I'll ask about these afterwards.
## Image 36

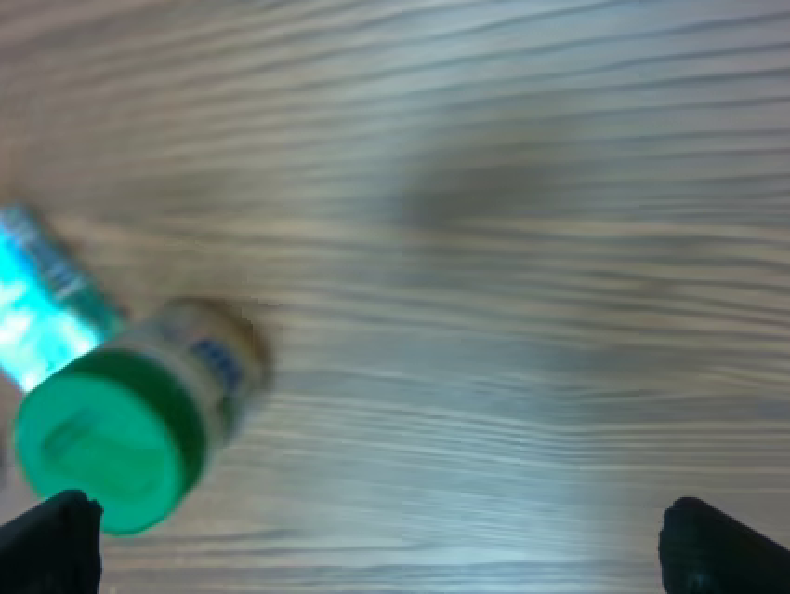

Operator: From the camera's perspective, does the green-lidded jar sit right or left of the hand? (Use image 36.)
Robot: Left
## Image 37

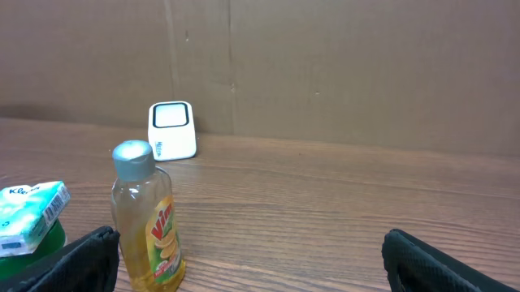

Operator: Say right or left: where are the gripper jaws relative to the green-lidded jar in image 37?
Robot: Right
